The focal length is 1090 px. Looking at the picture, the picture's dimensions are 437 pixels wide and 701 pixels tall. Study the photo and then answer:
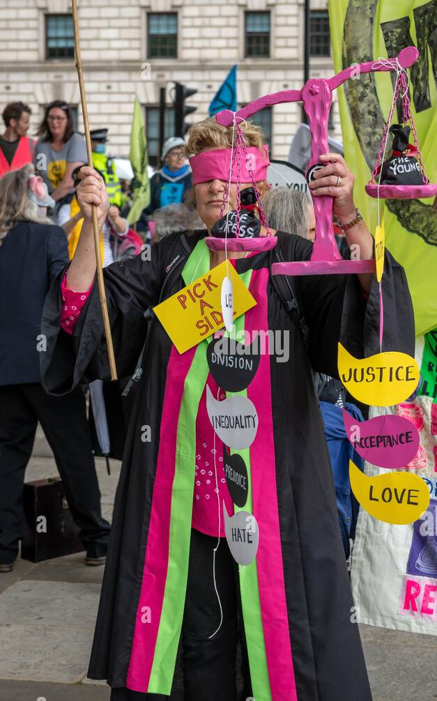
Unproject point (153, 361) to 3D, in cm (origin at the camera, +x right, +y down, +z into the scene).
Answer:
(-18, 3, 308)

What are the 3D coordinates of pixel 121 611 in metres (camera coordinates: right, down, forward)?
(-0.27, 0.73, 3.03)

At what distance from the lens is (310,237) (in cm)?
436

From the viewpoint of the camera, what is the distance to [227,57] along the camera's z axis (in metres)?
38.9

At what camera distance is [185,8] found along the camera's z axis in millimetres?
38786

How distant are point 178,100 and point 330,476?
12.8 meters

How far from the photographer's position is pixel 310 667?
290 cm

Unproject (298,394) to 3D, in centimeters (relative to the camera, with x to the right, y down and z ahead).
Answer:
(22, 12, 297)

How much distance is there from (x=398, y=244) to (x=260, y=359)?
3.65 feet

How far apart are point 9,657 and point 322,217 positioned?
110 inches

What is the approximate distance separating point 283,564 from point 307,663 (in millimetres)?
274

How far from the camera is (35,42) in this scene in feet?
130

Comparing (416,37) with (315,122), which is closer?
(315,122)

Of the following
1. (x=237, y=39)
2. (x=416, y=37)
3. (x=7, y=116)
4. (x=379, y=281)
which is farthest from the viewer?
(x=237, y=39)

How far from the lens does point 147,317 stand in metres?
3.16

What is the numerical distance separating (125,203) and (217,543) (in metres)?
11.7

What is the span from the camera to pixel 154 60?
39.2m

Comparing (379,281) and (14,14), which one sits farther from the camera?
(14,14)

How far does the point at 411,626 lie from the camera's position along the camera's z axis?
4.22 m

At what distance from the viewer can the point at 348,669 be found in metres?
2.93

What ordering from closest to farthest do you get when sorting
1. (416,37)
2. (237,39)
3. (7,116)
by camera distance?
(416,37) < (7,116) < (237,39)

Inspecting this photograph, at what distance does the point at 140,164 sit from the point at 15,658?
915cm

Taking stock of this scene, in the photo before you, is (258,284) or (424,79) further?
(424,79)
